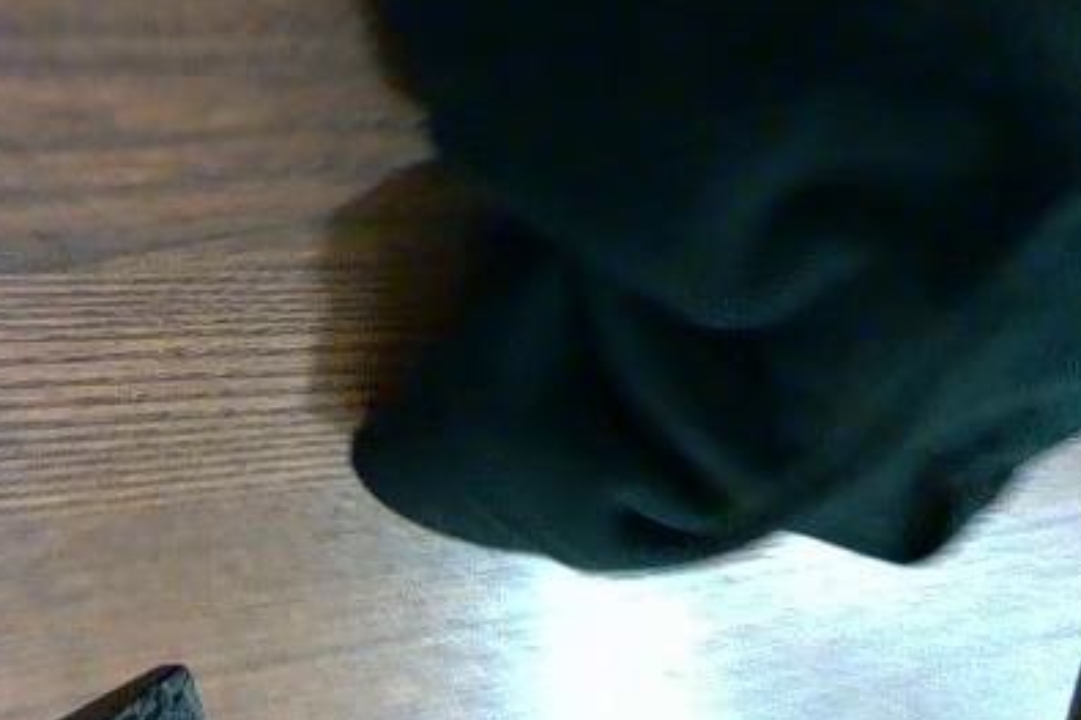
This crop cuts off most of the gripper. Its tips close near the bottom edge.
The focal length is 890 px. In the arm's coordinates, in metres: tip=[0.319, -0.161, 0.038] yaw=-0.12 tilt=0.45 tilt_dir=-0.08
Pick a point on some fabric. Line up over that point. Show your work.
Fabric: pixel (964, 173)
Spot straight below the gripper: (522, 534)
Gap right in the picture ≈ 0.074 m
Gap up in the picture ≈ 0.045 m
Picture right, in the arm's axes = (cos(yaw), sin(yaw)) = (cos(-0.12), sin(-0.12)) = (0.993, -0.120)
Picture up, in the arm's axes = (-sin(yaw), cos(yaw)) = (0.120, 0.993)
Move = gap right * picture right + gap up * picture up = 0.074 * (0.993, -0.120) + 0.045 * (0.120, 0.993) = (0.079, 0.036) m
Target = tip + move = (0.319, -0.161) + (0.079, 0.036) = (0.398, -0.125) m
Distance to move = sqrt(0.079^2 + 0.036^2) = 0.087 m
Lined up to begin with (within 0.02 m)? 0.087 >= 0.02, so no
